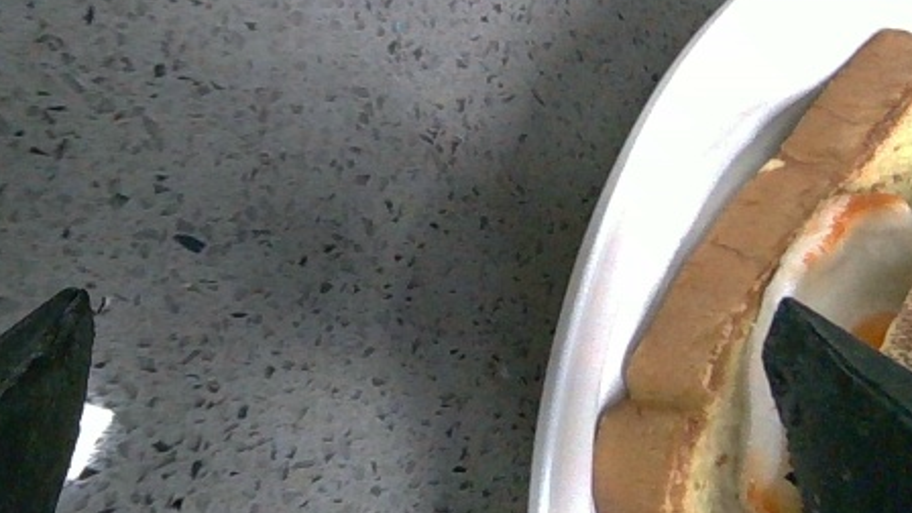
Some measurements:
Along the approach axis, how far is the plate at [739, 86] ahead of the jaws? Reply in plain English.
7.6 cm from the fingertips.
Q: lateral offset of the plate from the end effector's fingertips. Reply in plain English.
Close to 7.2 cm right.
